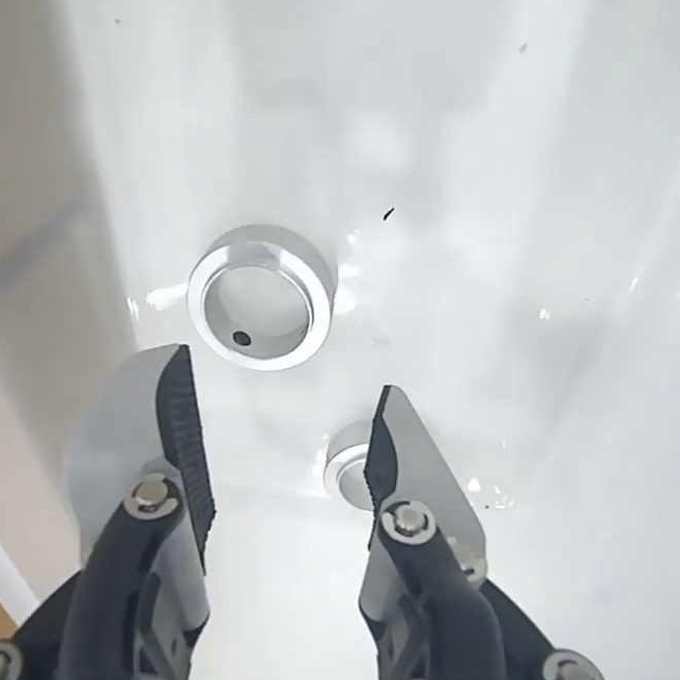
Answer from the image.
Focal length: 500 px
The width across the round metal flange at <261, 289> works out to 4.8 centimeters.
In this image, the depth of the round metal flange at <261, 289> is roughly 17.4 centimeters.
